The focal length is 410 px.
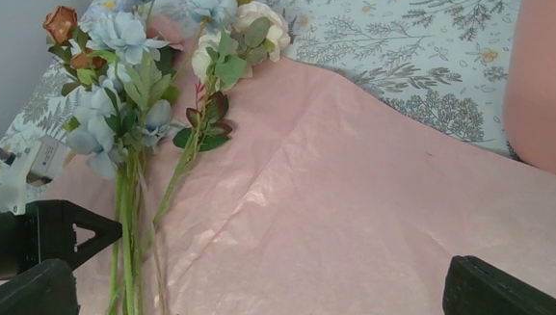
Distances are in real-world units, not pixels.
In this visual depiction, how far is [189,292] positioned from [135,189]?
0.134 meters

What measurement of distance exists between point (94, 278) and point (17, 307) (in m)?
0.413

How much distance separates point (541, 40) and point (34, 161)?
402mm

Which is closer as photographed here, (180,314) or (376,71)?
(180,314)

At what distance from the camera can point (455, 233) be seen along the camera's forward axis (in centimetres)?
33.4

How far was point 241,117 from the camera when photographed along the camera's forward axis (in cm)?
47.1

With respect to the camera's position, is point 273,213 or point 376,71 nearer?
point 273,213

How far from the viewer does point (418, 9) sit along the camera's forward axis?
0.455 m

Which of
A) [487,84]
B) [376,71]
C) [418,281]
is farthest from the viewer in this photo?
[376,71]

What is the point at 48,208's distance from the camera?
0.356 meters

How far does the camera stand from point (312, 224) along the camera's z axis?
382 millimetres

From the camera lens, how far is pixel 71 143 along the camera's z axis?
0.452 metres

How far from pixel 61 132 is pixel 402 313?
1.718 feet

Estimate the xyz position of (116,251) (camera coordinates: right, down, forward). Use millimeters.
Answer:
(-173, 100, 437)

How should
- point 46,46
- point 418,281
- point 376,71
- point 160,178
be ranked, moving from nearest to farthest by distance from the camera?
point 418,281 → point 376,71 → point 160,178 → point 46,46

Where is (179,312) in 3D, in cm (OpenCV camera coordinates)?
(-9.3, 14.5, 39.0)

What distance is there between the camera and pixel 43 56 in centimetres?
73.1

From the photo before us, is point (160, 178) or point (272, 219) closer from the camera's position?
point (272, 219)

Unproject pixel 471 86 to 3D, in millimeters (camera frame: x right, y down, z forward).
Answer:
(179, -67, 389)

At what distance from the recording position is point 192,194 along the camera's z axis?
44.7 centimetres

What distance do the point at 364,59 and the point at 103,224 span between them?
32.5cm

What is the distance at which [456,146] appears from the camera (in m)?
0.364

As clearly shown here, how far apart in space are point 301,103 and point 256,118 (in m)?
0.055
